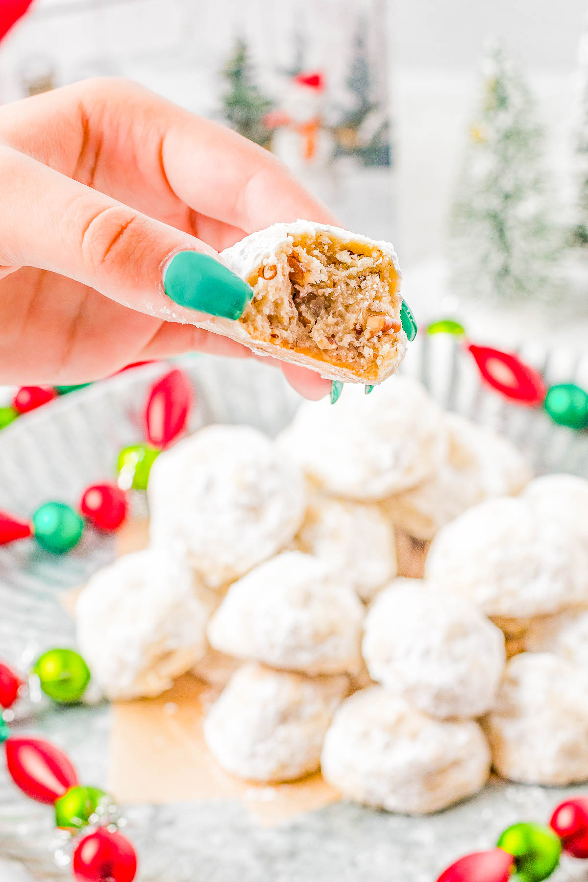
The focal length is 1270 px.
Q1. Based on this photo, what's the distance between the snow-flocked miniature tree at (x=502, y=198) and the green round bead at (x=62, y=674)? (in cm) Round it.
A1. 27 cm

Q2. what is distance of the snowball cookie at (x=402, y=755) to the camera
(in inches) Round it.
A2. 12 in

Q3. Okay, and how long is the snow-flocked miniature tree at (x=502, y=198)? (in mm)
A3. 100 mm

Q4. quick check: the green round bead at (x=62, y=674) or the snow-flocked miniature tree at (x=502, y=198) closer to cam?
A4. The green round bead

